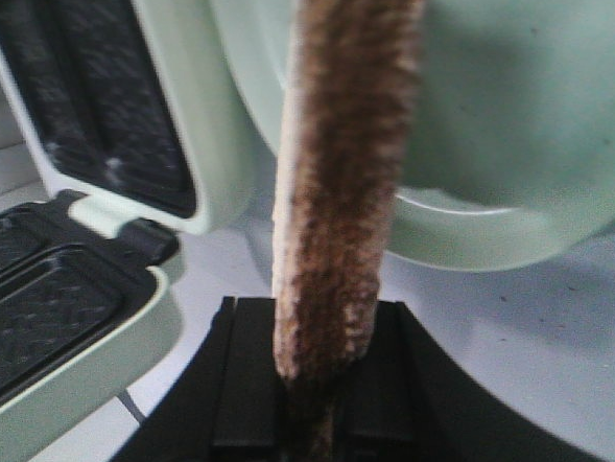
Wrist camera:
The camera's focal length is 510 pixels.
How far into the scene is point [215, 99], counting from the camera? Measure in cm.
22.8 cm.
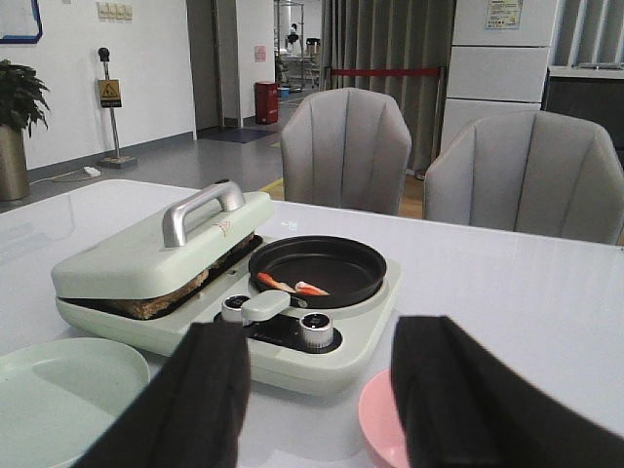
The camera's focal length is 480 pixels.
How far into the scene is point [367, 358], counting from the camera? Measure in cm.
44.7 cm.
